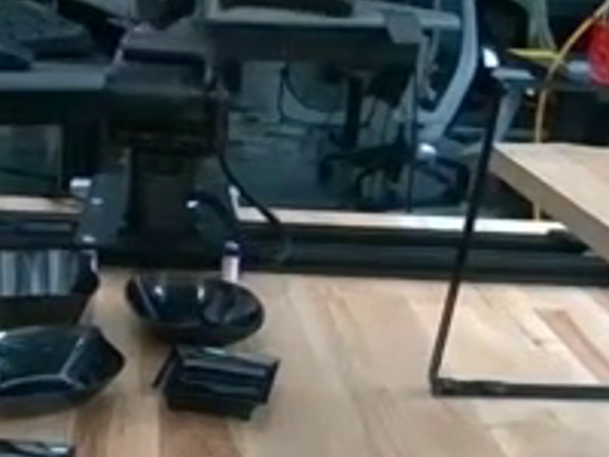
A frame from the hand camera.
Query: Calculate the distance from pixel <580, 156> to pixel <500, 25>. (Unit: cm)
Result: around 304 cm
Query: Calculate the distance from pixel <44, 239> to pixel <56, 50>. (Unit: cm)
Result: around 60 cm
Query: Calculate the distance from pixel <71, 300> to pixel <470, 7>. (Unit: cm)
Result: around 269 cm
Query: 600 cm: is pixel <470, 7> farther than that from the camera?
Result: no
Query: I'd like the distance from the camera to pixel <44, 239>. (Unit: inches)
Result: around 28 in
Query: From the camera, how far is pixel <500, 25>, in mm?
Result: around 3442 mm
